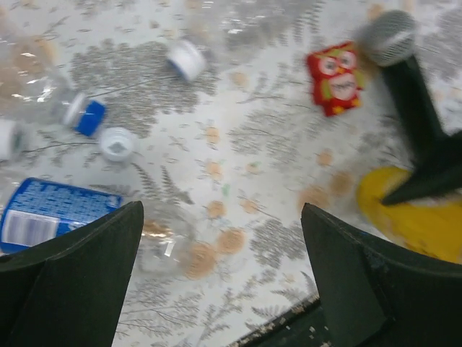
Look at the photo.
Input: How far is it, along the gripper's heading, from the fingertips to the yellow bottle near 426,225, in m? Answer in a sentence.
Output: Along the tool axis, the yellow bottle near 426,225 sits beyond the tool tip by 0.029 meters.
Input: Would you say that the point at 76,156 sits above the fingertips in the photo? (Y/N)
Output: Y.
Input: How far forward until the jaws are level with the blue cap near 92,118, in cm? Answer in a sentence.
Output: Counting only the direction the gripper points, the blue cap near 92,118 is ahead of the jaw tips by 9.7 centimeters.
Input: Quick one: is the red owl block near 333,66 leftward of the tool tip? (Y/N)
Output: N.
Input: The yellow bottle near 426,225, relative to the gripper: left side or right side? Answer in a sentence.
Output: To line up with the yellow bottle near 426,225, the gripper must shift right.
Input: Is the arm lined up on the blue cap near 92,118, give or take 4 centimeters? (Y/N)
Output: N.
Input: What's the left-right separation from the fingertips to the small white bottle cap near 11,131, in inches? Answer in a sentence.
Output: The lateral move that lines the hand up with the small white bottle cap near 11,131 is 6.1 inches to the left.
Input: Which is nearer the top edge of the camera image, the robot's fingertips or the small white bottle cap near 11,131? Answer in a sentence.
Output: The small white bottle cap near 11,131 is nearer the top of the camera image than the robot's fingertips.
